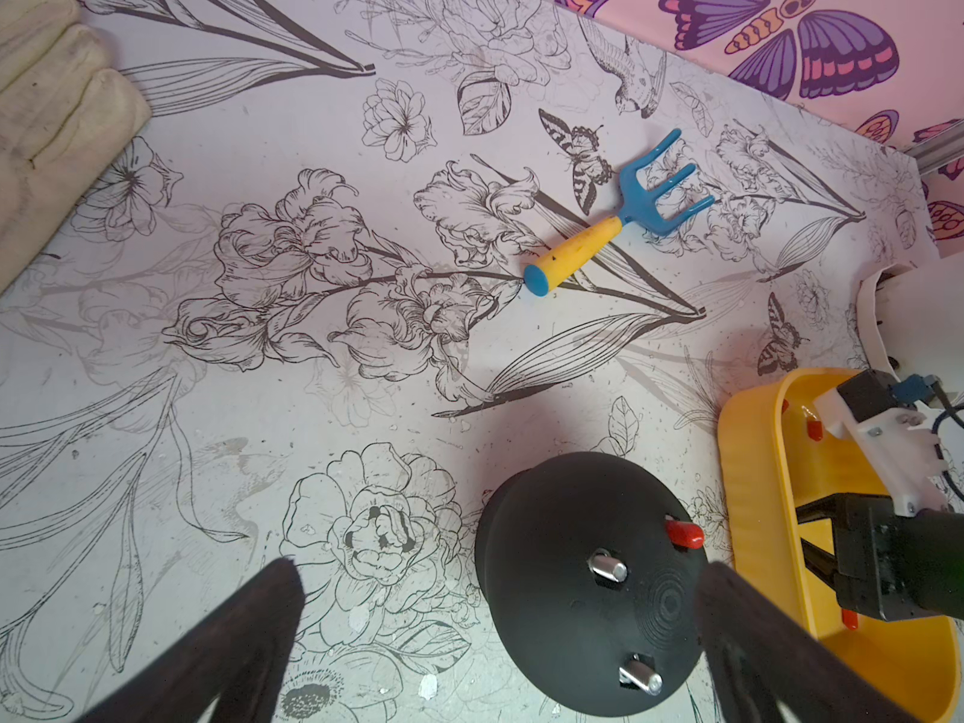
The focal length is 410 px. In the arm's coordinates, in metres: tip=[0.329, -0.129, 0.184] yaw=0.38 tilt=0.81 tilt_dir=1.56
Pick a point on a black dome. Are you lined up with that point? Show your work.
Black dome: at (568, 614)
Going straight down, the gripper lands at: (396, 516)
Error right in the picture ~ 0.060 m
Error up in the picture ~ -0.030 m
Picture right, in the arm's axes = (cos(yaw), sin(yaw)) = (cos(0.38), sin(0.38)) = (0.929, 0.371)
Picture up, in the arm's axes = (-sin(yaw), cos(yaw)) = (-0.371, 0.929)
Move = error right * picture right + error up * picture up = 0.060 * (0.929, 0.371) + (-0.030) * (-0.371, 0.929) = (0.067, -0.006) m
Target = tip + move = (0.329, -0.129) + (0.067, -0.006) = (0.396, -0.135) m
Distance to move = sqrt(0.067**2 + (-0.006)**2) = 0.067 m
Lined up (within 0.02 m)? 0.067 >= 0.02, so no
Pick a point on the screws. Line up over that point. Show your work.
Screws: at (608, 566)
Going straight down, the gripper lands at: (396, 516)
Error right in the picture ~ 0.073 m
Error up in the picture ~ -0.012 m
Picture right, in the arm's axes = (cos(yaw), sin(yaw)) = (cos(0.38), sin(0.38)) = (0.929, 0.371)
Picture up, in the arm's axes = (-sin(yaw), cos(yaw)) = (-0.371, 0.929)
Move = error right * picture right + error up * picture up = 0.073 * (0.929, 0.371) + (-0.012) * (-0.371, 0.929) = (0.072, 0.016) m
Target = tip + move = (0.329, -0.129) + (0.072, 0.016) = (0.401, -0.113) m
Distance to move = sqrt(0.072**2 + 0.016**2) = 0.074 m
Lined up to begin with (within 0.02 m)? 0.074 >= 0.02, so no
